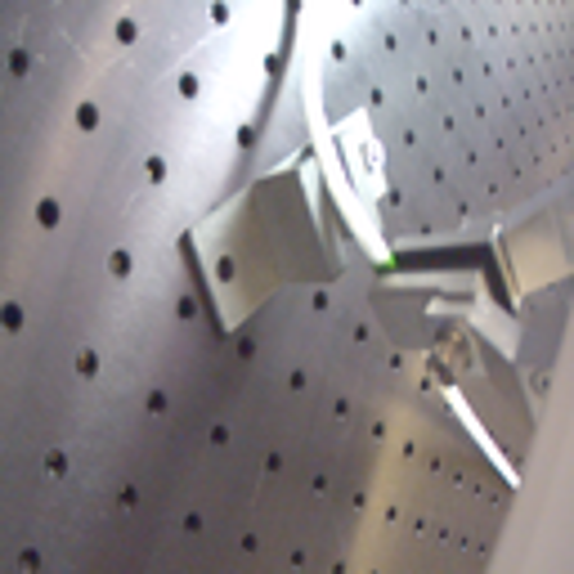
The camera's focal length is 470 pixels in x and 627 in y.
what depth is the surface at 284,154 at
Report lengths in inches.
Close to 6.7 inches.
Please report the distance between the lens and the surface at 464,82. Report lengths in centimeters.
Somewhere near 23.8 centimeters.
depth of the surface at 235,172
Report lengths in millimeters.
The surface at 235,172 sits about 157 millimeters away.
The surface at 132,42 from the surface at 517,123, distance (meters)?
My estimate is 0.245 meters.
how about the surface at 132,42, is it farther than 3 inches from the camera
Yep
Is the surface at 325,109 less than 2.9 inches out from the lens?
Nope
